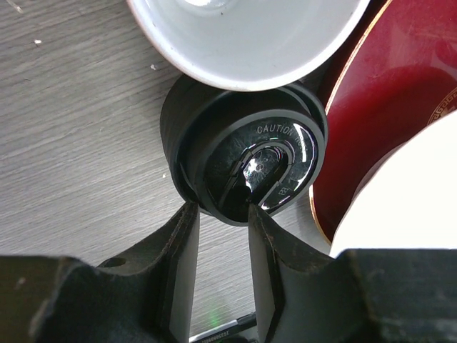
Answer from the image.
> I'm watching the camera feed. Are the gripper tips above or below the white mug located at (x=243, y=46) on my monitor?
Below.
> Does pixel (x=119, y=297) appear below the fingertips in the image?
Yep.
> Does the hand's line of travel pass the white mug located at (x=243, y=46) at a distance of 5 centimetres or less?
Nope.
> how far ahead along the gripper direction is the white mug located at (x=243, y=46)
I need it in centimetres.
1.6 centimetres.
